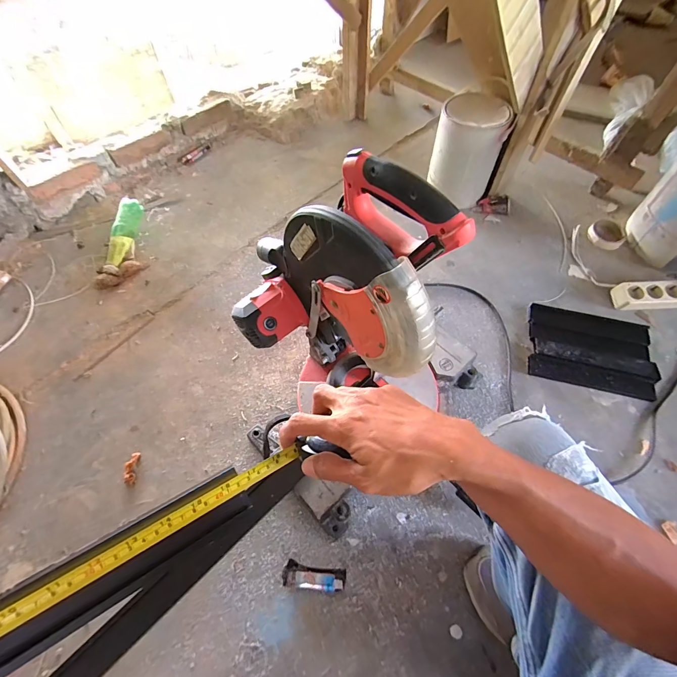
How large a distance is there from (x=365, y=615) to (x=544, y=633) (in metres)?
0.32

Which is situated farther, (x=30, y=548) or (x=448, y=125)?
(x=448, y=125)

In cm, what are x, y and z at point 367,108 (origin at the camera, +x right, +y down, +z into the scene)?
(10.4, -83.4, 128.8)

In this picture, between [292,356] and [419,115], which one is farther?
[419,115]

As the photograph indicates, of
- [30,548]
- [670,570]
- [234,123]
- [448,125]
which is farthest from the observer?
[234,123]

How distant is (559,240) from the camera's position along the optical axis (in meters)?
0.97

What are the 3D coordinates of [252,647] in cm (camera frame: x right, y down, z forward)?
(-13.3, 47.8, 54.9)

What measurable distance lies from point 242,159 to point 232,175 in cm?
7.9

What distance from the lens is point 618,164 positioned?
0.98 m

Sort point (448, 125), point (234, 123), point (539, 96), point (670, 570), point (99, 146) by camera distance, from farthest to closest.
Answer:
point (234, 123)
point (99, 146)
point (448, 125)
point (539, 96)
point (670, 570)

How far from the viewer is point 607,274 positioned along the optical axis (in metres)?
0.90

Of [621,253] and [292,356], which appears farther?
[621,253]

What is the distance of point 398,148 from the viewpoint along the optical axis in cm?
117.9

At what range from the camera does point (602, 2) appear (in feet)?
2.19

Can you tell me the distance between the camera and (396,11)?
1.14 meters

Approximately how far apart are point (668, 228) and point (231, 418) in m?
1.11

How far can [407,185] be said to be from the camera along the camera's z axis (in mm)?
414

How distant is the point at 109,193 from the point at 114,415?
2.280 feet

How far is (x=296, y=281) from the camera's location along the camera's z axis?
1.920 feet

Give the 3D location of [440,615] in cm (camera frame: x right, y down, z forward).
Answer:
(16.3, 44.3, 56.7)

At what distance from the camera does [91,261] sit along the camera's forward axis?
925 mm

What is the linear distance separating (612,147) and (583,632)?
45.65 inches

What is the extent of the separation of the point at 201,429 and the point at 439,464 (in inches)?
22.82
